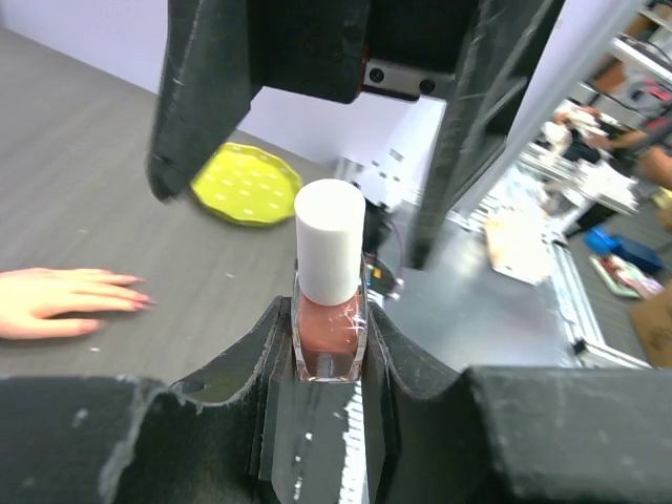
Camera-to-spot at x=274, y=349 range (centimeters)? Just the number. 9.7
Now find how far the spot at x=305, y=291 is from the spot at x=270, y=258. Report lengths in centimeters. Just the number. 51.3
Distance of the spot at x=274, y=349 relative to the spot at x=416, y=314 (centimeters)? Just the number. 57.2
Range to the spot at x=416, y=314 (centimeters)? Just the number. 64.7
